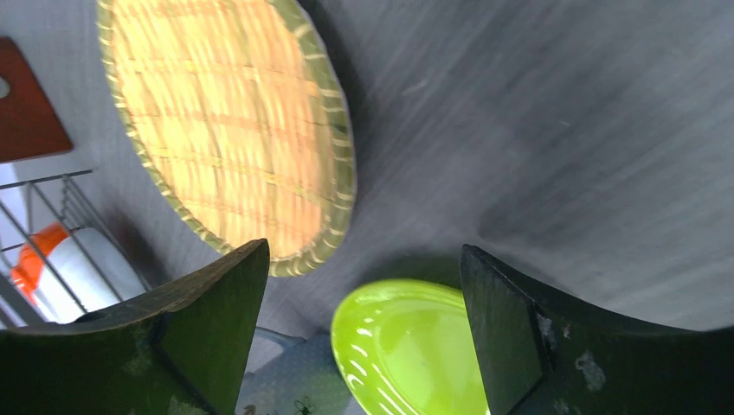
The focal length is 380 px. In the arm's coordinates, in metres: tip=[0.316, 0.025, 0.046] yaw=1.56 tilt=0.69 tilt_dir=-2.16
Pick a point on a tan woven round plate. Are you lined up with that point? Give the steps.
Tan woven round plate: pixel (230, 104)
Going straight down, the gripper lands at: (404, 215)
Error right in the image ≈ -0.098 m
Error up in the image ≈ 0.039 m
Image right, in the arm's axes = (cos(yaw), sin(yaw)) = (cos(1.56), sin(1.56)) = (0.011, 1.000)
Image up, in the arm's axes = (-sin(yaw), cos(yaw)) = (-1.000, 0.011)
Move = error right × image right + error up × image up = -0.098 × (0.011, 1.000) + 0.039 × (-1.000, 0.011) = (-0.040, -0.098) m
New position = tip + move = (0.316, 0.025) + (-0.040, -0.098) = (0.276, -0.073) m
Distance to move = √((-0.040)² + (-0.098)²) = 0.106 m
Lined up (within 0.02 m)? 0.106 ≥ 0.02, so no
